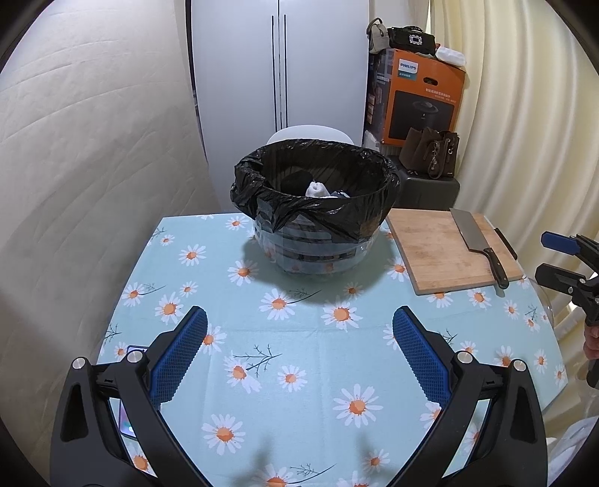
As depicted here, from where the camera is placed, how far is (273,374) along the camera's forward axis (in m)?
0.29

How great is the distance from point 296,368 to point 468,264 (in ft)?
1.36

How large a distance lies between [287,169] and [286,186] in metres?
0.04

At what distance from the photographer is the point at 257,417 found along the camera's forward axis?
240 millimetres

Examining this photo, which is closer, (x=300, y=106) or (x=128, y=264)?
(x=128, y=264)

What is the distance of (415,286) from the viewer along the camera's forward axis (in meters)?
0.38

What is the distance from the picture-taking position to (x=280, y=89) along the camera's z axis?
107.8 cm

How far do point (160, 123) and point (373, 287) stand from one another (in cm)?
73.8

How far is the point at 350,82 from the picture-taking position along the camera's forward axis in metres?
1.05

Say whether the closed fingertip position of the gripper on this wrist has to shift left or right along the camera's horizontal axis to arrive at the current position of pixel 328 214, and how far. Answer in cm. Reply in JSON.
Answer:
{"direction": "right", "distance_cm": 3.6}

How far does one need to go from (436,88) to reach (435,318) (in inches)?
43.40

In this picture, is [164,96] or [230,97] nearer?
[164,96]

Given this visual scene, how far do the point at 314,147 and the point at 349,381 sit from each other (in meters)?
0.43

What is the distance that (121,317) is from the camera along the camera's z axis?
1.093ft

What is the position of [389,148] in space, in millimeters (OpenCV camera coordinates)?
(489, -513, 1103)

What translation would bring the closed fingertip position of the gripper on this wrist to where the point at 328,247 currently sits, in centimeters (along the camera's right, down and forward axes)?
(4.2, -2.9, 19.6)

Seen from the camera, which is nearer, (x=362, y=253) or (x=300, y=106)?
(x=362, y=253)

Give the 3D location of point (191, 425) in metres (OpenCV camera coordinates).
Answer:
(-0.149, 0.251, 0.220)

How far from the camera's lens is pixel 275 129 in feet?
4.08

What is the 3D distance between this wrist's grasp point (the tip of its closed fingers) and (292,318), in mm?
242

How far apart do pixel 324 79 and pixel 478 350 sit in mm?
1347

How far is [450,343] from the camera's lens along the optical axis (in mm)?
304

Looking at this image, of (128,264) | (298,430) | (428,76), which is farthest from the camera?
(428,76)

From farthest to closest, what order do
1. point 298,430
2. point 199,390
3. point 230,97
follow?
point 230,97, point 199,390, point 298,430

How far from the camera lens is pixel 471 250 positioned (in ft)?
1.42

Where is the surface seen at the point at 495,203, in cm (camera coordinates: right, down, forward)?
(87.8, -17.8, 74.4)

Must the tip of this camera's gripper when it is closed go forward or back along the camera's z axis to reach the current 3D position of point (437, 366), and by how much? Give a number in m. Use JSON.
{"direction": "back", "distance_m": 0.072}
